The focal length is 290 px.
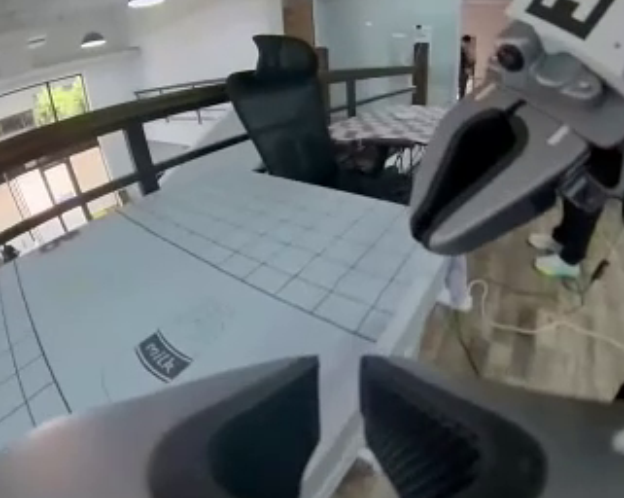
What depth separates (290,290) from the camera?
43.8cm

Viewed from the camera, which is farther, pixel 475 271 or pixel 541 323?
pixel 475 271

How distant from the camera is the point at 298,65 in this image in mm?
996

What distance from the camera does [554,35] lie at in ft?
0.323

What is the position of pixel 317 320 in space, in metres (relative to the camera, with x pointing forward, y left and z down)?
(0.387, -0.007, 0.094)

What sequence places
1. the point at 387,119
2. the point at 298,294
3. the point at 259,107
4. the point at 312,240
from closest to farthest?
the point at 298,294 < the point at 312,240 < the point at 259,107 < the point at 387,119

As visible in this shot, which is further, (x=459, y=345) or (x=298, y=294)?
(x=459, y=345)

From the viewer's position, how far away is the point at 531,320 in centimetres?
117.6

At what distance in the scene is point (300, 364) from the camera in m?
0.103

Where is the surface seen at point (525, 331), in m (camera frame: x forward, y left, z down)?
(1.132, -0.958, 0.402)

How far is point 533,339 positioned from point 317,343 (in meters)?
1.251

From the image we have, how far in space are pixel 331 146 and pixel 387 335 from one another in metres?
1.056

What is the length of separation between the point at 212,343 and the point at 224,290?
99 millimetres

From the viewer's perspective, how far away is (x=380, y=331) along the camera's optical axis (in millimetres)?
361

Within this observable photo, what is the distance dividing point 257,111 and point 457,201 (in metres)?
0.945

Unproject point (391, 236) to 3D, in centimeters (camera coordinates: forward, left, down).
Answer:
(52.9, -14.8, -2.2)

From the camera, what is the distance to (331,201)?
66.6cm

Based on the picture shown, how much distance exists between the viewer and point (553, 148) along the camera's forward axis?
0.114 metres

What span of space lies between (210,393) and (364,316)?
330 millimetres

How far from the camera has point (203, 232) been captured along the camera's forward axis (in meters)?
0.593

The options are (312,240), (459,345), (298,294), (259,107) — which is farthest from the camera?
(459,345)

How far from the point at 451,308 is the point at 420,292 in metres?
1.083

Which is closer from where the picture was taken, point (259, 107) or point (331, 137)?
point (259, 107)
